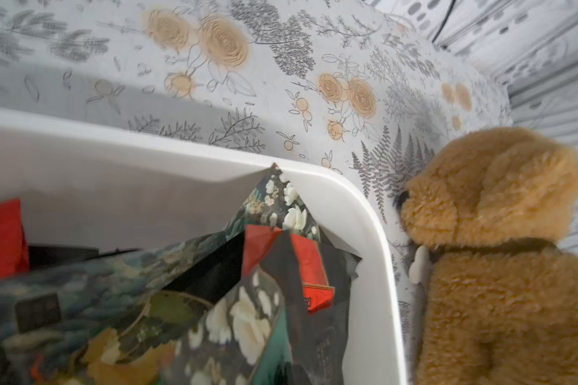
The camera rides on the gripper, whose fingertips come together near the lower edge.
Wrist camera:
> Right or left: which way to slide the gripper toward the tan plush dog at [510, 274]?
To reach the tan plush dog at [510, 274], the hand has to go right.
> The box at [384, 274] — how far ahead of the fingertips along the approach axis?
The along-axis distance from the fingertips to the box at [384, 274] works out to 67 millimeters.
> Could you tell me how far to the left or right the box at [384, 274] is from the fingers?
The left-right offset of the box at [384, 274] with respect to the end effector is 76 millimeters to the right.
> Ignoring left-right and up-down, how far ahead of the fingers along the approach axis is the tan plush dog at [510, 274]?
Along where the gripper points, the separation between its tips and the tan plush dog at [510, 274] is 109 millimeters.
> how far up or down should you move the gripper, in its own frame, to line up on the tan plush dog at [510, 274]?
The TCP, moving up or down in the gripper's frame to center on the tan plush dog at [510, 274], needs to go 39 millimeters down.
